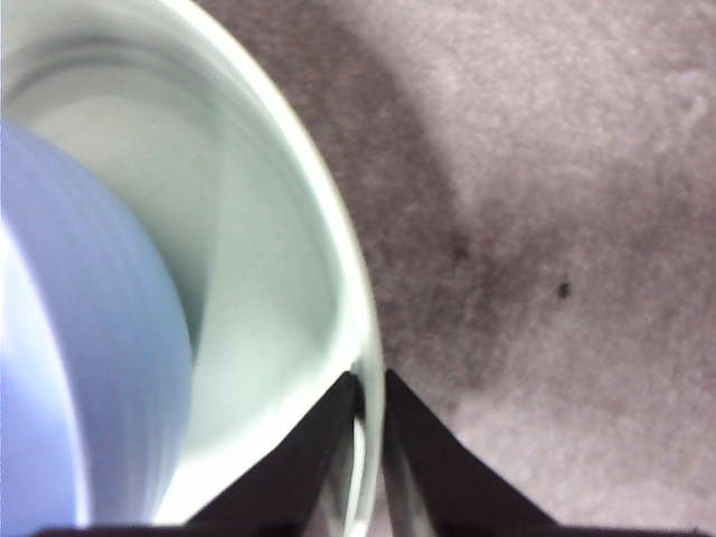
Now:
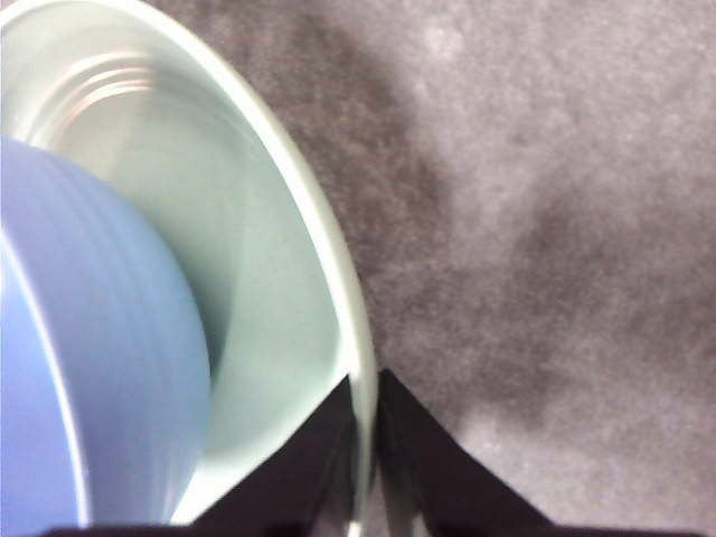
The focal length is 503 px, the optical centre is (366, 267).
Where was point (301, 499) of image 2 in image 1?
on the gripper
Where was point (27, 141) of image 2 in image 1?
out of view
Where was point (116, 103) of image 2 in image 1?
out of view
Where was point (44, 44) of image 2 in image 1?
out of view
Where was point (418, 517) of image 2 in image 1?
on the gripper
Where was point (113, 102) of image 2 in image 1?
out of view
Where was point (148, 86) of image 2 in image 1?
out of view
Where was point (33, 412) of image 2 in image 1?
out of view
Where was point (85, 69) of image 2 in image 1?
out of view
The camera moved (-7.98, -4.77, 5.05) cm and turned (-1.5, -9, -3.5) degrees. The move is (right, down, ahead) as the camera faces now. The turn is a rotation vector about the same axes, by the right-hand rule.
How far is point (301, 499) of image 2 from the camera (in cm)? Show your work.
Same point in image 1: it moves with the camera, so can't triangulate
Depth by eye ~ 7.2 cm
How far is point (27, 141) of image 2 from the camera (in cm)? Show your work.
Same point in image 1: out of view, so can't triangulate
Depth by eye ~ 15.4 cm
